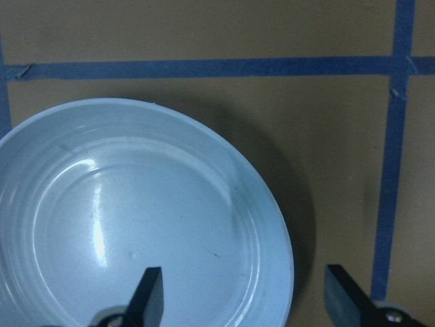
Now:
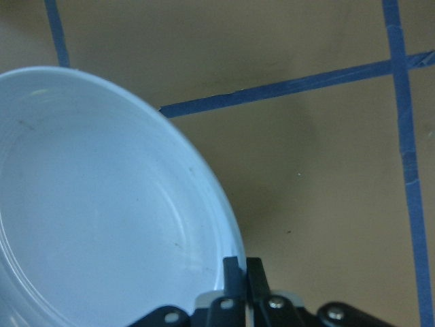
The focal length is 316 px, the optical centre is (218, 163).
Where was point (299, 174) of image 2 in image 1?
out of view
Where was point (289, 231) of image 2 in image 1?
out of view
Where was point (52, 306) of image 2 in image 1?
out of view
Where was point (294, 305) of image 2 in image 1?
on the gripper
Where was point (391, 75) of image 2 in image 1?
out of view
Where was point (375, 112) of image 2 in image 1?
out of view
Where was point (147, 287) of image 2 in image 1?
out of view
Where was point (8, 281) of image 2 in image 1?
out of view
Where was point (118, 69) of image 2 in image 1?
out of view
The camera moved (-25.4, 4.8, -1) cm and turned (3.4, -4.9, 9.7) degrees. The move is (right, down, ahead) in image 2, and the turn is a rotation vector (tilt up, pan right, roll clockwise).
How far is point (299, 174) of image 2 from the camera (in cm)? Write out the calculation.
Match in image 1: out of view, so can't triangulate
Estimated depth ≈ 24.0 cm
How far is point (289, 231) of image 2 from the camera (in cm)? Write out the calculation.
Match in image 1: out of view, so can't triangulate
Estimated depth ≈ 24.8 cm
